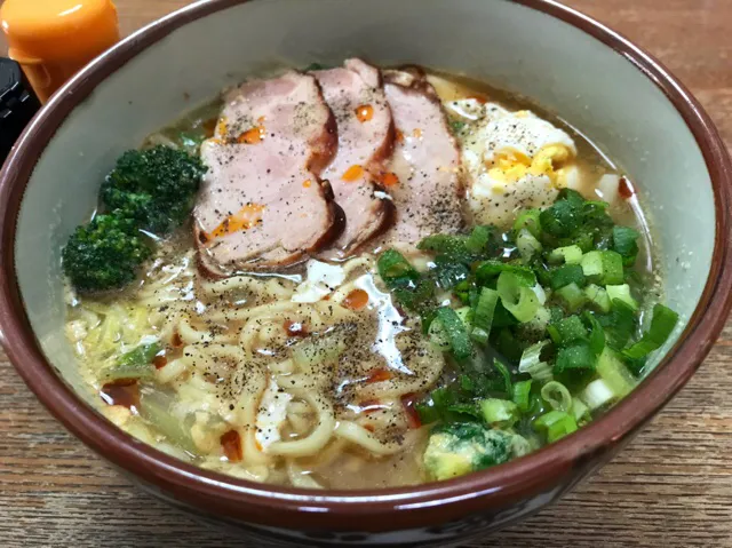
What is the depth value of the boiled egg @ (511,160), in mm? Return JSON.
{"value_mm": 308}
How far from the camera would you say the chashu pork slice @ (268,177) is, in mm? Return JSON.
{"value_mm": 311}
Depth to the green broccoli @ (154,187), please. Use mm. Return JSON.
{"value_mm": 300}
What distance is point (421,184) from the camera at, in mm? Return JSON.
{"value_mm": 310}
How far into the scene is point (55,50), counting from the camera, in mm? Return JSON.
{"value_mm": 312}
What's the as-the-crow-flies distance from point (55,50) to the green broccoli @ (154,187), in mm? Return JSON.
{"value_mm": 53}
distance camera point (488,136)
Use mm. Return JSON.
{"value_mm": 315}
